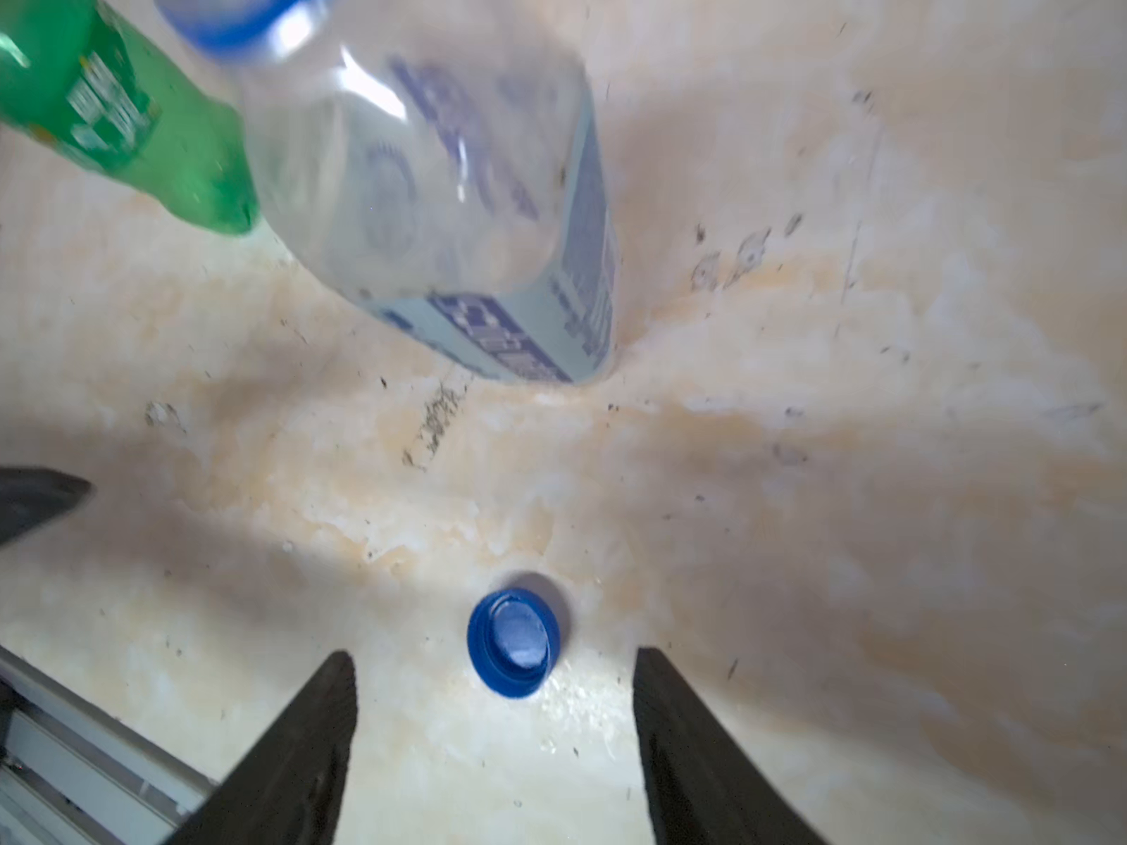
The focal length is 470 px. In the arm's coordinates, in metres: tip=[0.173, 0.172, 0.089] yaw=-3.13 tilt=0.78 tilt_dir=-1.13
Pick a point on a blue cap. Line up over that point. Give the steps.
Blue cap: pixel (512, 626)
Spot straight below the gripper: (585, 619)
Error right in the picture ≈ -0.026 m
Error up in the picture ≈ -0.004 m
Picture right, in the arm's axes = (cos(yaw), sin(yaw)) = (cos(-3.13), sin(-3.13)) = (-1.000, -0.012)
Picture up, in the arm's axes = (-sin(yaw), cos(yaw)) = (0.012, -1.000)
Move = error right × picture right + error up × picture up = -0.026 × (-1.000, -0.012) + (-0.004) × (0.012, -1.000) = (0.026, 0.004) m
Target = tip + move = (0.173, 0.172) + (0.026, 0.004) = (0.199, 0.176) m
Length of the move = √(0.026² + 0.004²) = 0.026 m
Lined up before the move (within 0.02 m)? 0.026 ≥ 0.02, so no
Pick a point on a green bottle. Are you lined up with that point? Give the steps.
Green bottle: pixel (51, 65)
Spot straight below the gripper: (585, 619)
Error right in the picture ≈ -0.171 m
Error up in the picture ≈ 0.185 m
Picture right, in the arm's axes = (cos(yaw), sin(yaw)) = (cos(-3.13), sin(-3.13)) = (-1.000, -0.012)
Picture up, in the arm's axes = (-sin(yaw), cos(yaw)) = (0.012, -1.000)
Move = error right × picture right + error up × picture up = -0.171 × (-1.000, -0.012) + 0.185 × (0.012, -1.000) = (0.173, -0.183) m
Target = tip + move = (0.173, 0.172) + (0.173, -0.183) = (0.346, -0.011) m
Length of the move = √(0.173² + (-0.183)²) = 0.252 m
Lined up (within 0.02 m)? 0.252 ≥ 0.02, so no
